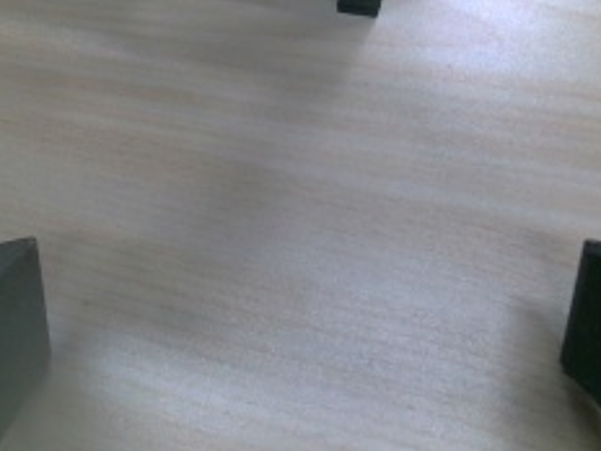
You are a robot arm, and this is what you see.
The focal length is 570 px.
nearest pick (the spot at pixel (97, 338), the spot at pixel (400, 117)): spot at pixel (97, 338)
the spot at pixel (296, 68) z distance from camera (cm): 13.6
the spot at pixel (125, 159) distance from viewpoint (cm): 12.1
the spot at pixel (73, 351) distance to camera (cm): 10.2
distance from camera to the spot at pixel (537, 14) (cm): 14.9
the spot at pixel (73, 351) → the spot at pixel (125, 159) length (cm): 4.3
